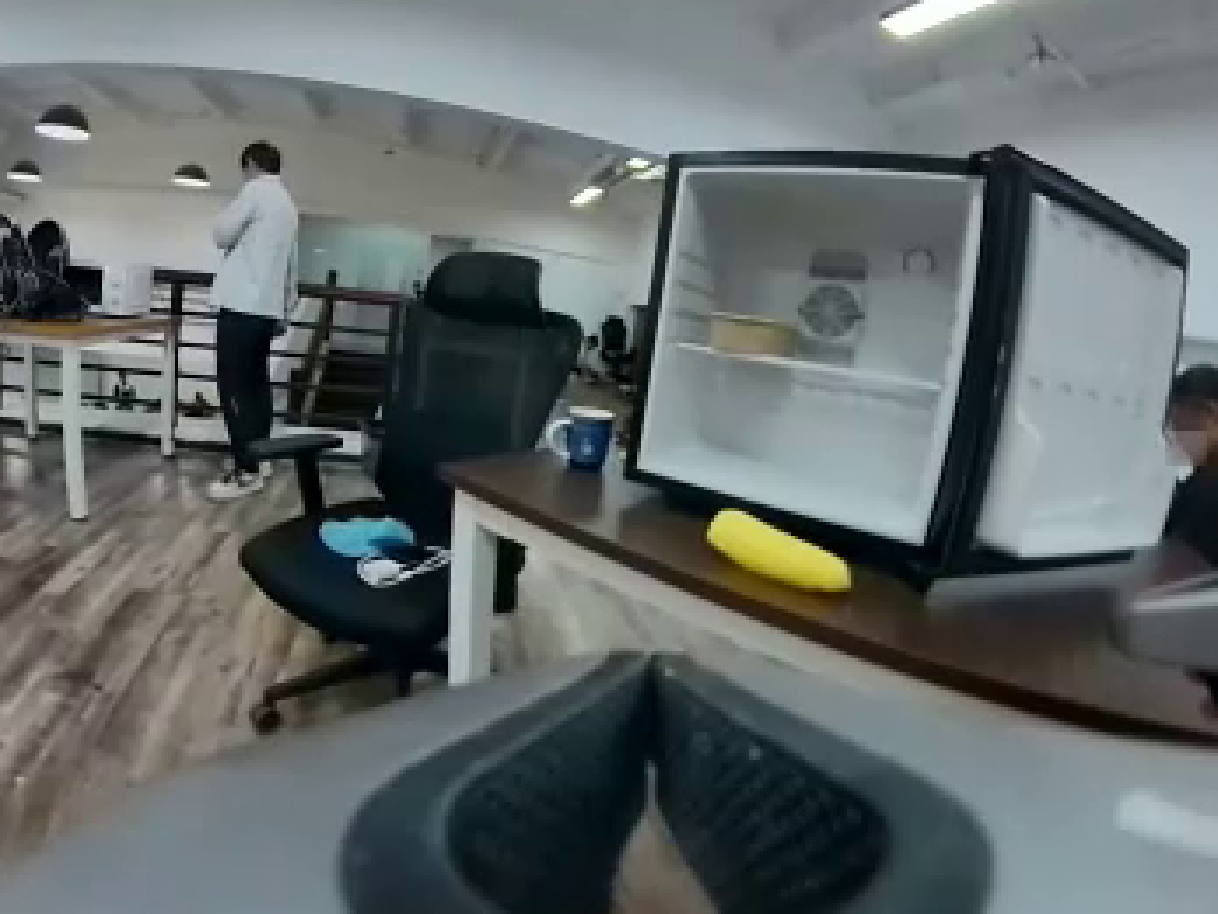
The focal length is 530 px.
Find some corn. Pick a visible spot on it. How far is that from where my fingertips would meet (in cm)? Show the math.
Where the fingertips would meet: at (672, 634), depth ≈ 11.0 cm
Corn: at (775, 548), depth ≈ 53.4 cm
Forward = object depth - fingertip depth = 53.4 - 11.0 = 42.4 cm
Right of the fingertips ≈ 13.9 cm
Down from the fingertips ≈ 11.2 cm
Distance = sqrt(forward^2 + right^2 + down^2) = sqrt(42.4^2 + 13.9^2 + 11.2^2) = 46.0 cm
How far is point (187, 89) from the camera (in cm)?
286.5
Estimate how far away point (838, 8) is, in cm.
301.6
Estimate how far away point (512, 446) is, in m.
1.227
